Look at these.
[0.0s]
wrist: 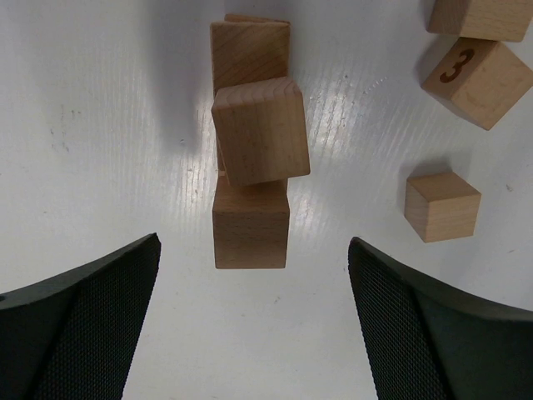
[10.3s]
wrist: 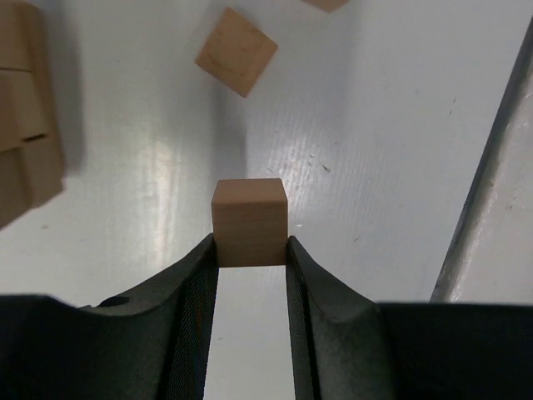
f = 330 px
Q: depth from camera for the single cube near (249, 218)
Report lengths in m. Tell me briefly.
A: Estimated at 0.130 meters.
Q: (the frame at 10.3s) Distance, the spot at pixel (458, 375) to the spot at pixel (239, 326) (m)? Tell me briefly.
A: It's about 0.231 meters.
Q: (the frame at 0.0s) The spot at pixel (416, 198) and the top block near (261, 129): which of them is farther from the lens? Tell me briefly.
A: That's the spot at pixel (416, 198).
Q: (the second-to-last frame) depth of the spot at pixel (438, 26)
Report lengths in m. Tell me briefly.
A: Maybe 0.152 meters.
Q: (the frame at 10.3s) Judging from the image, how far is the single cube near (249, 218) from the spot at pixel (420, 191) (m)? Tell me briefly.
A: About 0.149 meters apart.
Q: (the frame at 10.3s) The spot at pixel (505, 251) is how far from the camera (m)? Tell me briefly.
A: 0.248 meters, roughly.
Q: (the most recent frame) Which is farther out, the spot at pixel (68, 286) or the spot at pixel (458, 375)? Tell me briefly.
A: The spot at pixel (68, 286), it's more distant.
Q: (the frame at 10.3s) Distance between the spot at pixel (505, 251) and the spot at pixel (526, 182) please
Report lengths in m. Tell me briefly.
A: Roughly 0.055 meters.
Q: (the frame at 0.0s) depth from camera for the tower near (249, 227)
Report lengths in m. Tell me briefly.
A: 0.128 meters, roughly.
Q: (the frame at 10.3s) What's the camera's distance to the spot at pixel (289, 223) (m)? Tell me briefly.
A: Maybe 0.221 meters.
